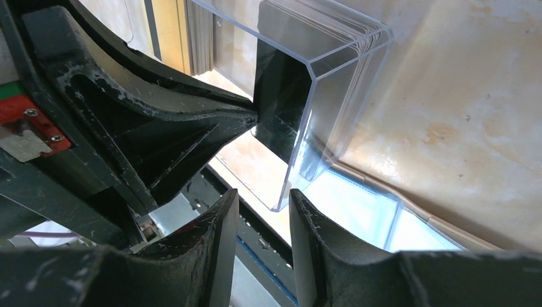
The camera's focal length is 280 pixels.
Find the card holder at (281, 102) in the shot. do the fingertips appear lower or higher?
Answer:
Lower.
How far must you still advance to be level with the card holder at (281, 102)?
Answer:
38 mm.
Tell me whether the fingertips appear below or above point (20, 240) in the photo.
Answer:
Above.
